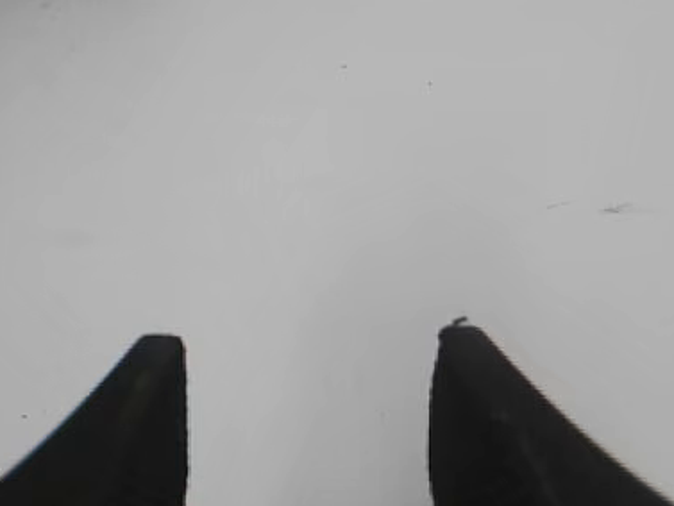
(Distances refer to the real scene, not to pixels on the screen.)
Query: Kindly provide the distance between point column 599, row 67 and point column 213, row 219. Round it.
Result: approx. 21 cm
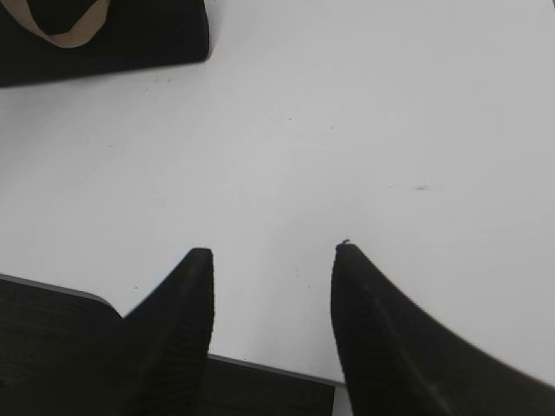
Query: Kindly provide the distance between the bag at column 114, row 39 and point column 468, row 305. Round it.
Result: approx. 41 cm
